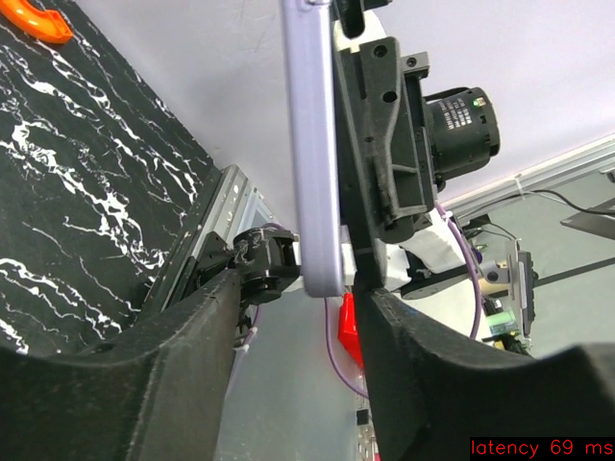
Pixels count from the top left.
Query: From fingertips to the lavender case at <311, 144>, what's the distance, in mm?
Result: about 64 mm
